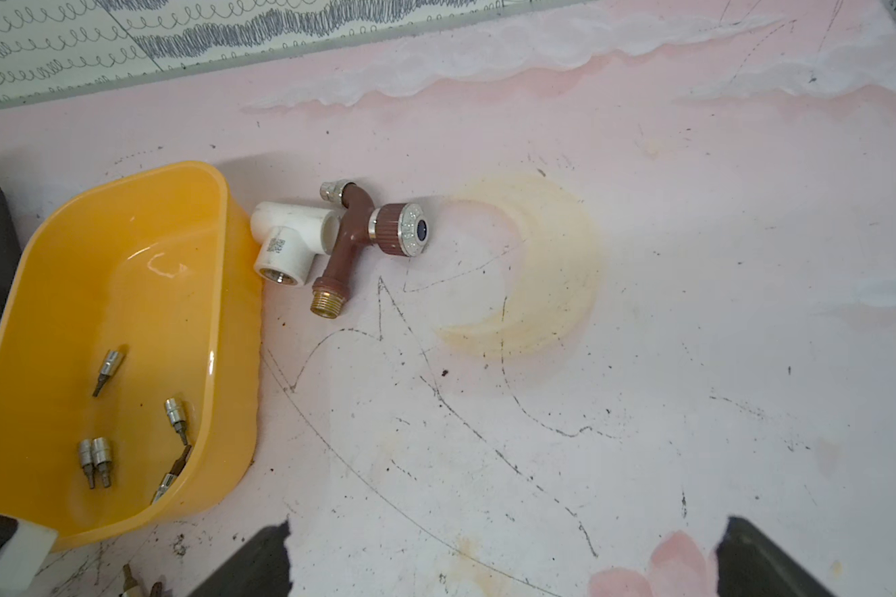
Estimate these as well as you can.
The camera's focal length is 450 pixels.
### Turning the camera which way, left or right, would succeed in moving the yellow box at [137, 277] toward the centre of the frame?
left

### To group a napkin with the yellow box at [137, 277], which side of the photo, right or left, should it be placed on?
left

